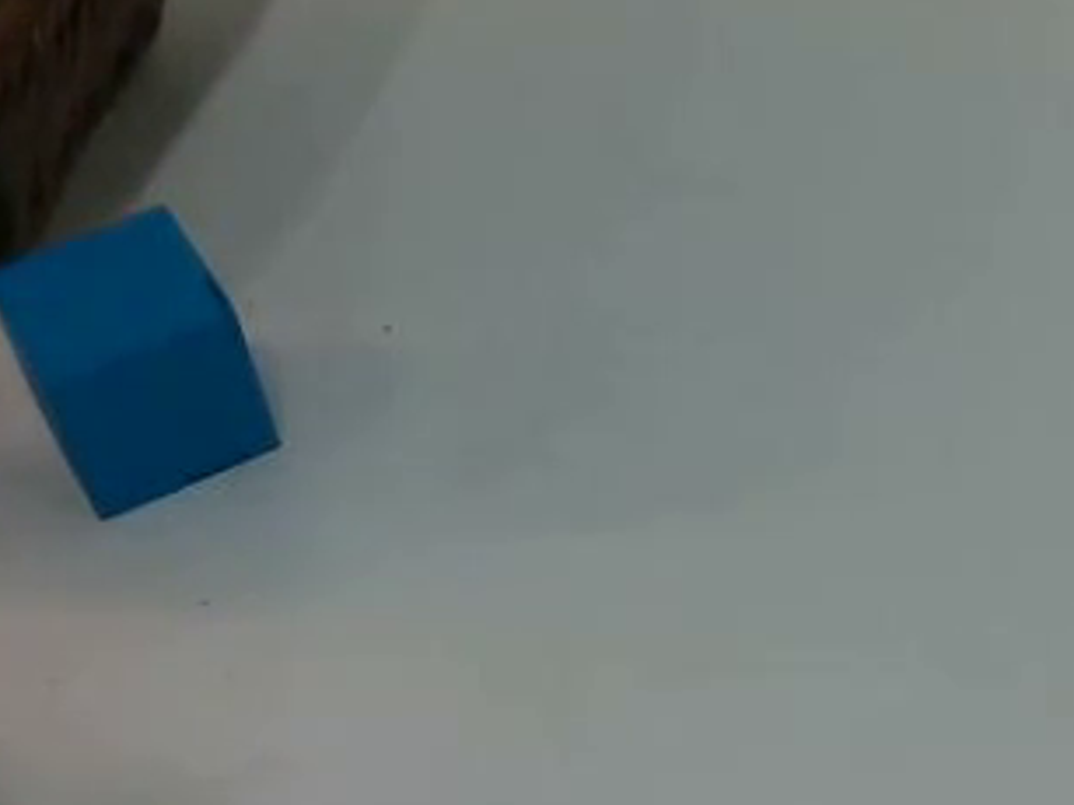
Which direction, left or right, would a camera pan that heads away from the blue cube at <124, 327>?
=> right
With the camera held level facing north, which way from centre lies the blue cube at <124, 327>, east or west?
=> west
